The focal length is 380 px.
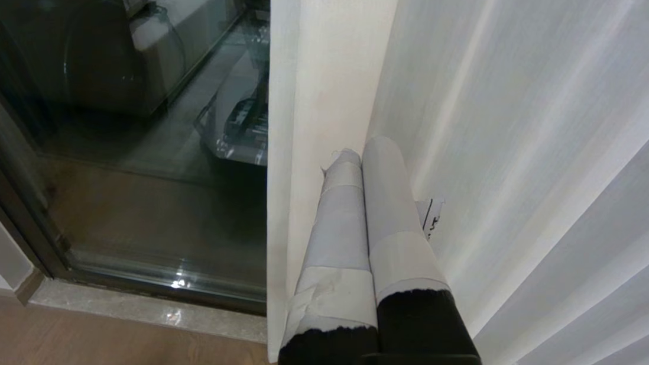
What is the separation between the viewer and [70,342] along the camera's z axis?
3.734 ft

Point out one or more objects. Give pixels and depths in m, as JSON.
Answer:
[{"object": "stone sill", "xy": [145, 309], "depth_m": 1.219}]

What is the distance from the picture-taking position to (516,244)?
2.211 feet

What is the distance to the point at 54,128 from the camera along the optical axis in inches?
32.64

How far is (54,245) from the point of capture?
1143 millimetres

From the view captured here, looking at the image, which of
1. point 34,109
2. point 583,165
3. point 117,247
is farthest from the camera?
point 117,247

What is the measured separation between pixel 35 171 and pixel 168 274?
1.573 feet

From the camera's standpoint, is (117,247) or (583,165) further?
(117,247)

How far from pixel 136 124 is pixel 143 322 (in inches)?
27.95

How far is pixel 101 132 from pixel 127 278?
60.8 centimetres

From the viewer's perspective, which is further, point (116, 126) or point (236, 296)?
point (236, 296)

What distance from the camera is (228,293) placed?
1.218 meters

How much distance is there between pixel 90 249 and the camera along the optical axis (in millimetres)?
1170

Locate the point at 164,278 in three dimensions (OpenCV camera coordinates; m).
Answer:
(-0.520, 0.312, 1.229)

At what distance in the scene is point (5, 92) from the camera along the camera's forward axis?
77.7cm

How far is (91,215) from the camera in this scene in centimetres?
103.4

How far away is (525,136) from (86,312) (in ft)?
4.346

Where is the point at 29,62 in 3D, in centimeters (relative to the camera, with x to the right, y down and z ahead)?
(-55.5, -22.6, 71.6)
